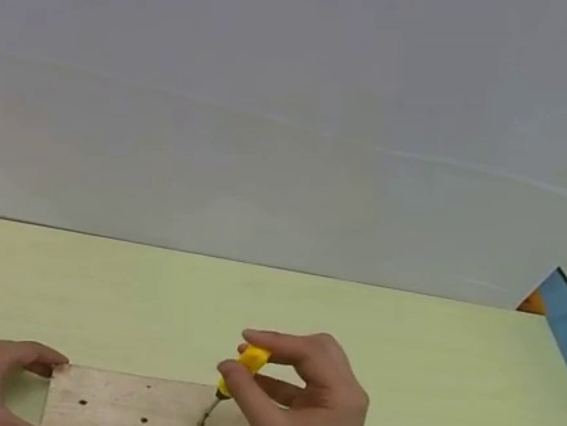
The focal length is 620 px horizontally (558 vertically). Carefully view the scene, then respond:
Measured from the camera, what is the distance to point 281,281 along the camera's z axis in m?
0.719

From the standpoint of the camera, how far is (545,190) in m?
0.702

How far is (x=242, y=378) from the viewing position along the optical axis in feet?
1.286

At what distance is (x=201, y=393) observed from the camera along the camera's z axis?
523 millimetres

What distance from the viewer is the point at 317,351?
385 mm

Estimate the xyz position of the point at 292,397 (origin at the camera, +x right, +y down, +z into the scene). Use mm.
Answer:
(7, 143, 434)

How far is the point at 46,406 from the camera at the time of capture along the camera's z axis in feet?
1.512

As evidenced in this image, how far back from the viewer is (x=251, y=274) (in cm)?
70.4

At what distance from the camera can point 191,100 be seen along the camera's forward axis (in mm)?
566

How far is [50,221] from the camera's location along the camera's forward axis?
63.1 centimetres
